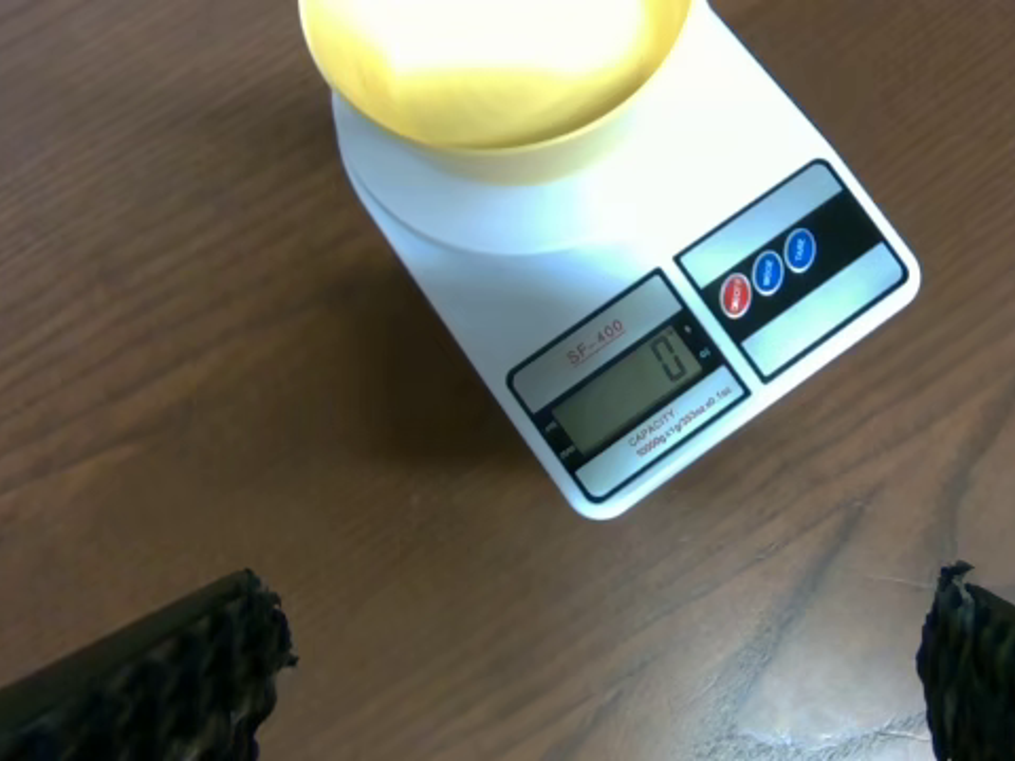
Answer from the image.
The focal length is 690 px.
Q: With the pale yellow bowl at (497, 81) as the reference, is the white scale at (652, 286) down or up on screen?
A: down
Q: Getting the white scale at (652, 286) to the pale yellow bowl at (497, 81) means moving it which way on screen, right or left?
A: left
Q: Relative to the photo, should the display be pushed down or up so it arrives at the pale yellow bowl at (497, 81)?
A: up
